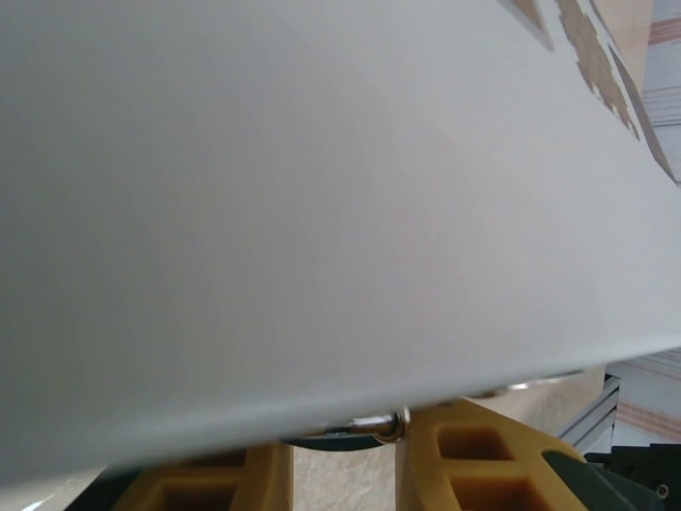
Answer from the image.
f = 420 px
The camera sees the spot at (463, 492) at a depth of 5.9 cm.
Looking through the camera, the spot at (544, 391) is about 42.5 cm away.
The camera is separated from the spot at (634, 50) by 46.5 cm.
